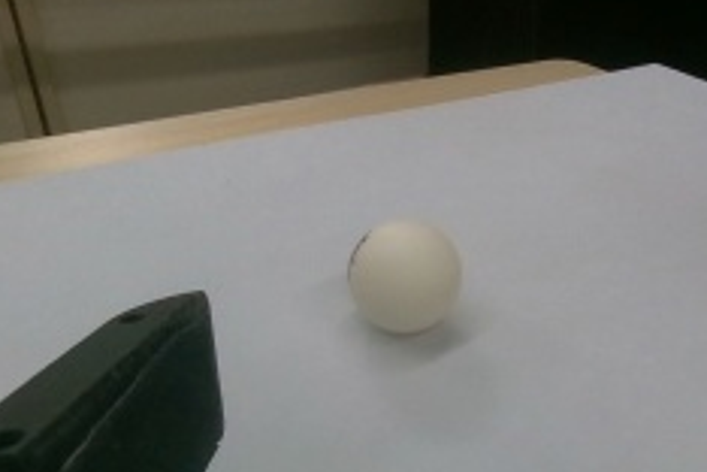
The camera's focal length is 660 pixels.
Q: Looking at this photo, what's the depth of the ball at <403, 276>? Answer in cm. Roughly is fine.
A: Close to 22 centimeters.
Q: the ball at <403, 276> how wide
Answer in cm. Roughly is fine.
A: I'd estimate 4 centimeters.
